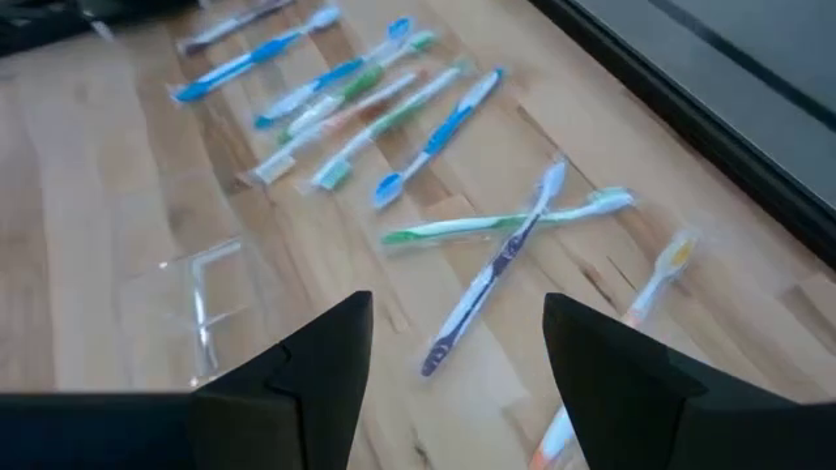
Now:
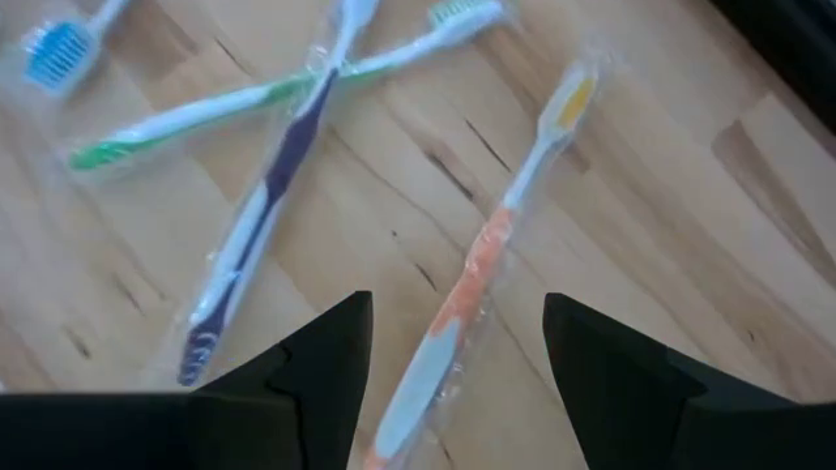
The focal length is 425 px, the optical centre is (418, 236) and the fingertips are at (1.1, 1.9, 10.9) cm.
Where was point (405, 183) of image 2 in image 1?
[568, 286]
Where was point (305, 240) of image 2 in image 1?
[505, 309]
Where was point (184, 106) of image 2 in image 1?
[442, 221]
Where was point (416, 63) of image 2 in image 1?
[578, 220]
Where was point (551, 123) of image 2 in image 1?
[666, 262]
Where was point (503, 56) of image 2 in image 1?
[631, 224]
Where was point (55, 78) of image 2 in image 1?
[382, 199]
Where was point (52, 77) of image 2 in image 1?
[381, 198]
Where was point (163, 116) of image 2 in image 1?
[431, 225]
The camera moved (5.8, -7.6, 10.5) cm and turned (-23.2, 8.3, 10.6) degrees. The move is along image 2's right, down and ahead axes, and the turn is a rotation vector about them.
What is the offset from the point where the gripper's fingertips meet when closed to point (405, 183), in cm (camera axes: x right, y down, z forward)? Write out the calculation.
Match in image 1: (568, 286)
Lens distortion: small
Without the rotation = (568, 286) rotated by (23.2, -8.3, -10.6) degrees = (497, 89)
Parallax in y = 89 - 183 = -94 px
Pixels from centre = 89 - 236 = -147 px
Depth = (focal length · move down - pixels from centre · move ahead) / parallax = (425 · (-7.6) - (-147) · 10.5) / (-94) = (-3230 - (-1543.5)) / (-94) = -1686.5 / (-94) = 17.9 cm
Right of the camera = (x - centre x) · depth / focal length = (405 - 418) · 17.9 / 425 = -0.5 cm
Down from the camera = (y - centre y) · depth / focal length = (183 - 236) · 17.9 / 425 = -2.2 cm
From the fingertips = (right, down, depth) - fingertips = (-0.5, -2.2, 17.9) - (1.1, 1.9, 10.9) = (-1.6, -4.1, 7.0) cm
Is that point where the fingertips would close? no
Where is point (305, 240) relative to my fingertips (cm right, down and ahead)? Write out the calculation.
Match in image 1: (505, 309)
Lens distortion: small
Without the rotation = (505, 309) rotated by (23.2, -8.3, -10.6) degrees = (439, 124)
Parallax in x = 439 - 305 = 134 px
Pixels from centre = 439 - 418 = 21 px
Depth = (focal length · move right - pixels from centre · move ahead) / parallax = (425 · 5.8 - 21 · 10.5) / 134 = (2465 - 220.5) / 134 = 2244.5 / 134 = 16.8 cm
Right of the camera = (x - centre x) · depth / focal length = (305 - 418) · 16.8 / 425 = -4.5 cm
Down from the camera = (y - centre y) · depth / focal length = (240 - 236) · 16.8 / 425 = 0.2 cm
From the fingertips = (right, down, depth) - fingertips = (-4.5, 0.2, 16.8) - (1.1, 1.9, 10.9) = (-5.6, -1.7, 5.9) cm
Is that point where the fingertips would close? no
